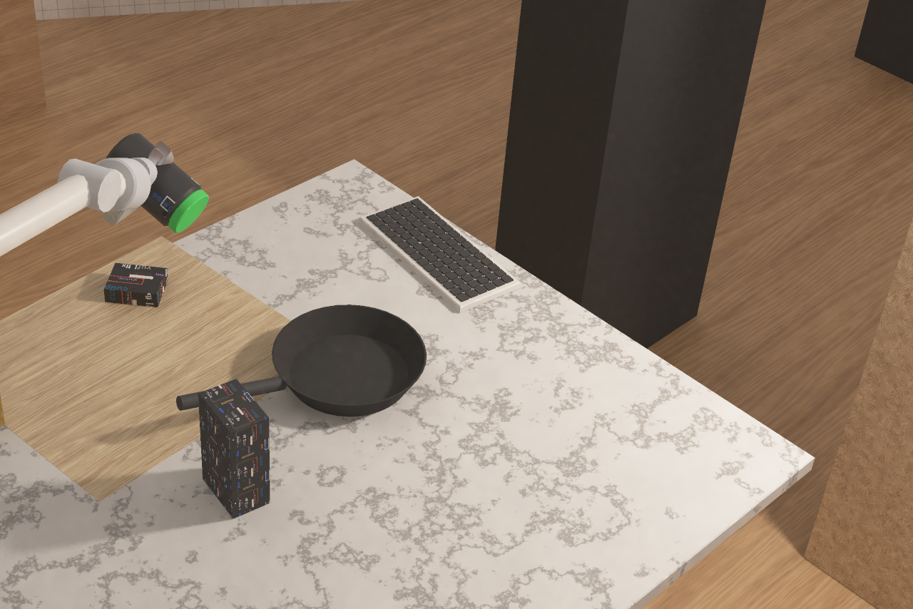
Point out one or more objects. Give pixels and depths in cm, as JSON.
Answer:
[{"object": "box", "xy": [235, 448], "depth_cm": 199.9}, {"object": "pan", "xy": [342, 361], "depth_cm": 235.1}]

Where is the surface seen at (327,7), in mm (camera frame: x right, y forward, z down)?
(-432, 4985, -997)

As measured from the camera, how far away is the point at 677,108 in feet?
10.540

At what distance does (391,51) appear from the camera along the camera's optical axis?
4.782 meters

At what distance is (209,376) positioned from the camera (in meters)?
2.307

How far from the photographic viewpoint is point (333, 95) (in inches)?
179.02

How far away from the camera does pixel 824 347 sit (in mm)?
3758

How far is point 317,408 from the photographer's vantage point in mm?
2255

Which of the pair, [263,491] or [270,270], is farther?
[270,270]

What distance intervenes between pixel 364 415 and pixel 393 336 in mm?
172

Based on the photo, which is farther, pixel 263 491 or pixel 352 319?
pixel 352 319

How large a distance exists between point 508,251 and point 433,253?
89.2cm

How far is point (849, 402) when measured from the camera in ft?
11.811

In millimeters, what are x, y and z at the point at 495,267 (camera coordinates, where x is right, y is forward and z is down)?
(67, 2549, -63)

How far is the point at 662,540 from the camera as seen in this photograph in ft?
6.906

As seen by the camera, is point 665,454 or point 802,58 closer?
point 665,454

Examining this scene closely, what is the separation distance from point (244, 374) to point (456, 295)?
1.282ft

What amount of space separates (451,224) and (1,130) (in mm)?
2113
